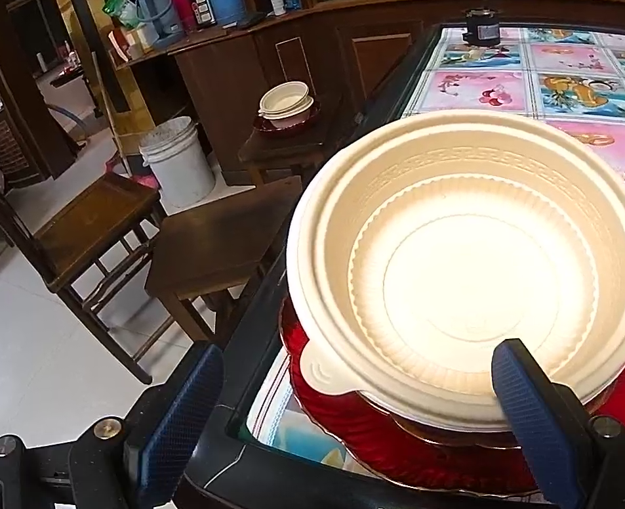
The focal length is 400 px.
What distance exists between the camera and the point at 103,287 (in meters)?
1.016

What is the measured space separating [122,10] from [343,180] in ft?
6.380

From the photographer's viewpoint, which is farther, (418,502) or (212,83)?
(212,83)

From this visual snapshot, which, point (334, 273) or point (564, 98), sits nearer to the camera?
point (334, 273)

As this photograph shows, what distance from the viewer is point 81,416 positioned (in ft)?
3.824

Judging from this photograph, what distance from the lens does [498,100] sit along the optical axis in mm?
409

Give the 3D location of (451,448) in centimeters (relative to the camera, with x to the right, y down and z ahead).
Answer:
(5.4, 8.0, 14.5)

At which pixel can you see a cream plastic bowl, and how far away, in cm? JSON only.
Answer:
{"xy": [467, 257], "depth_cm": 17.1}

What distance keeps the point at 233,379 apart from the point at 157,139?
73.44 inches

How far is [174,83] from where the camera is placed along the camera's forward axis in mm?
1975

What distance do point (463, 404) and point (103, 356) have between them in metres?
1.527

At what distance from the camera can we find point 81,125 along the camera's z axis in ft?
11.430

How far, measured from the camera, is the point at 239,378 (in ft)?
0.777

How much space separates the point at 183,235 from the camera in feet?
2.934

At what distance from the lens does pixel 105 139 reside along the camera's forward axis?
336.3cm

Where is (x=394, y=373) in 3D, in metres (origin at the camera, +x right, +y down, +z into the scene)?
(0.025, 0.038, 0.122)

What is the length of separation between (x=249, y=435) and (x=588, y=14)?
4.886ft

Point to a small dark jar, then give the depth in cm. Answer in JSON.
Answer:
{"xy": [481, 26], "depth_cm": 54.3}

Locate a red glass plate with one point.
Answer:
(443, 454)

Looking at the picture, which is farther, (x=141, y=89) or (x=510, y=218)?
(x=141, y=89)
